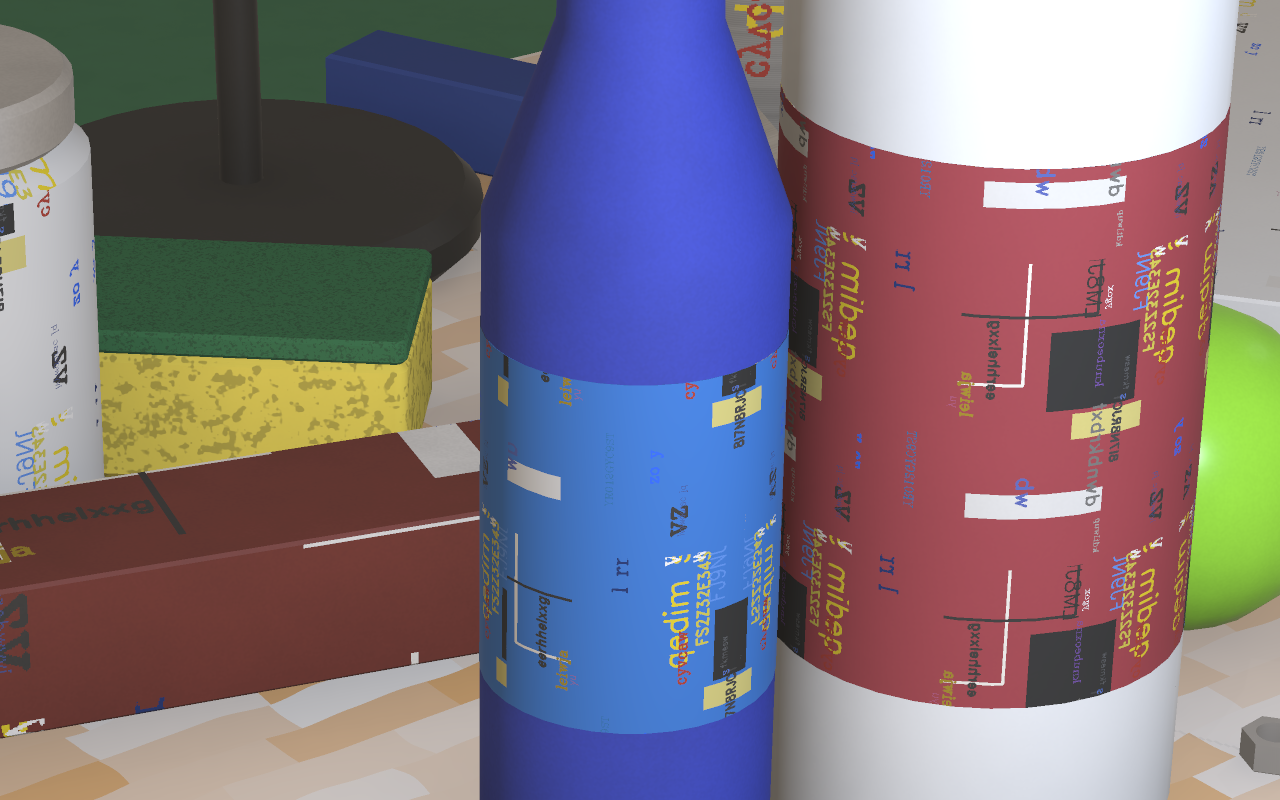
Operator: Range to the point at (1005, 467)?
a) 39.9cm b) 75.7cm c) 11.1cm d) 21.0cm
Robot: b)
Operator: What depth would a depth sensor at the camera report for the point at (405, 333)?
a) 94.1cm b) 42.8cm
Robot: a)
Operator: In this picture, how far from the camera is the sponge at (256, 347)?
a) 202.0cm b) 435.2cm c) 43.5cm d) 93.8cm
Robot: d)
Operator: ok so the point at (742, 214) and the point at (373, 78), which one is further away from the camera in this shot
a) the point at (373, 78) b) the point at (742, 214)
Robot: a)
